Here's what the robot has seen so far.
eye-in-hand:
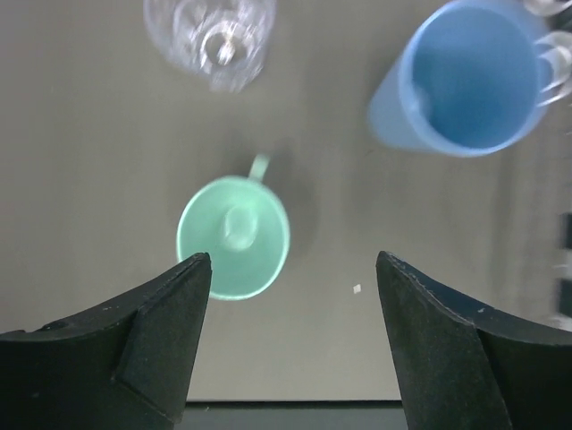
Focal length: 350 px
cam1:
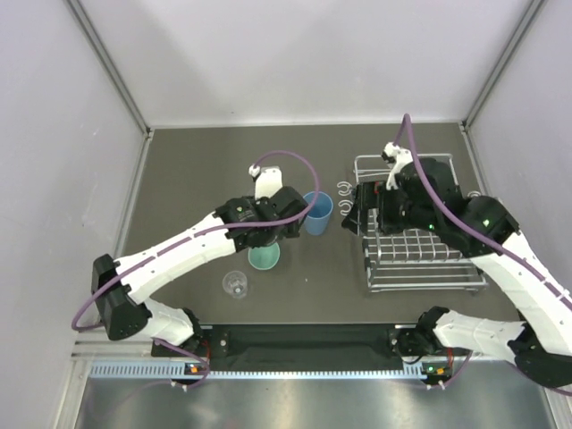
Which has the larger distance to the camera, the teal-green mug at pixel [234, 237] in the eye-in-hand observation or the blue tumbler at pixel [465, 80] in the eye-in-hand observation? The teal-green mug.
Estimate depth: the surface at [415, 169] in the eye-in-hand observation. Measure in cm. 33.0cm.
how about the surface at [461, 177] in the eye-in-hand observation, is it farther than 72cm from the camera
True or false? False.
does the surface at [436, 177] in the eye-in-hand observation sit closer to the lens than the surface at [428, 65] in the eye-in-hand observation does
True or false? False.
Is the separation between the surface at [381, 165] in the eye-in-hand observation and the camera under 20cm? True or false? False.
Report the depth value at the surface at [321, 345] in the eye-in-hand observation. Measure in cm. 34.8cm.
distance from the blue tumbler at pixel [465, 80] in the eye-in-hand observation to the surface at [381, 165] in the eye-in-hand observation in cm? 10.0cm.
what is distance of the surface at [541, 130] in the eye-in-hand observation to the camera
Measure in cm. 33.1cm.
